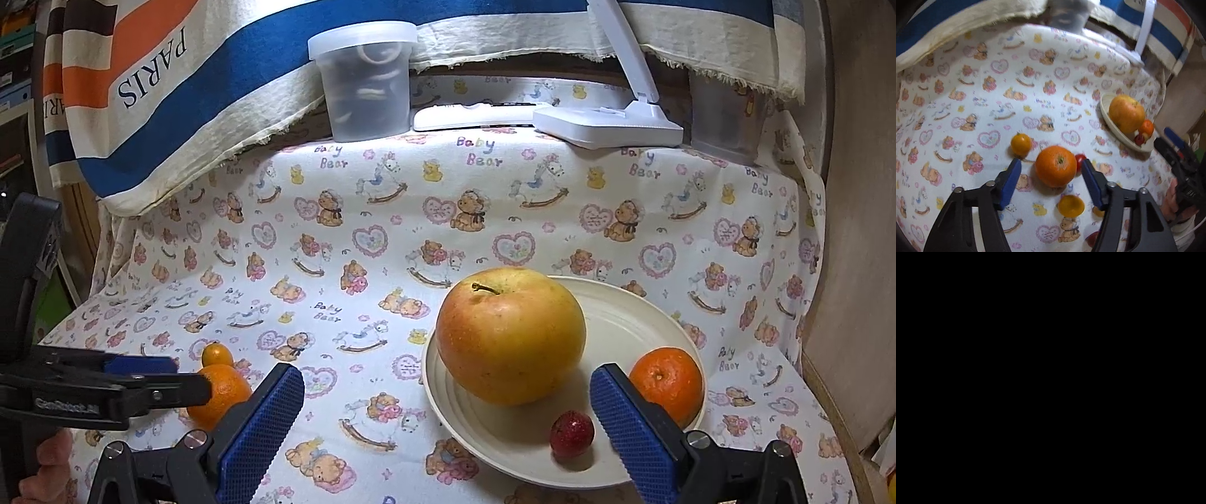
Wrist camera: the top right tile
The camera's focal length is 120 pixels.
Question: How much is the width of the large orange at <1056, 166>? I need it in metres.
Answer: 0.05

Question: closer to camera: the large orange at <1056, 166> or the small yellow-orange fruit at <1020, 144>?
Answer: large orange

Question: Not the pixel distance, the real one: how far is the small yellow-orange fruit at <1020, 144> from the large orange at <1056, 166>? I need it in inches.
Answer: 2

